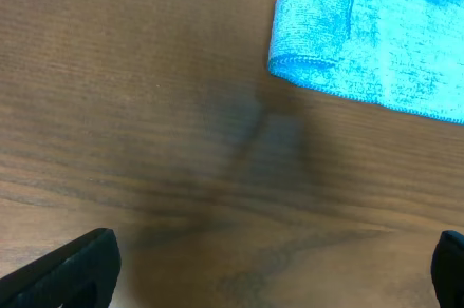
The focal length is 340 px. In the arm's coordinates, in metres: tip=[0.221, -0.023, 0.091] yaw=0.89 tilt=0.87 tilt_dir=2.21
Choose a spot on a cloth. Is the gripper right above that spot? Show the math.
Cloth: pixel (395, 21)
Where the gripper would land: (216, 254)
Gap right in the picture: about 0.137 m
Gap up in the picture: about 0.183 m
Picture right, in the arm's axes = (cos(yaw), sin(yaw)) = (cos(0.89), sin(0.89)) = (0.629, 0.777)
Picture up, in the arm's axes = (-sin(yaw), cos(yaw)) = (-0.777, 0.629)
Move = gap right * picture right + gap up * picture up = 0.137 * (0.629, 0.777) + 0.183 * (-0.777, 0.629) = (-0.056, 0.222) m
Goal = tip + move = (0.221, -0.023) + (-0.056, 0.222) = (0.165, 0.199) m
Length of the move = sqrt((-0.056)^2 + 0.222^2) = 0.229 m
Lined up (within 0.02 m)? 0.229 >= 0.02, so no
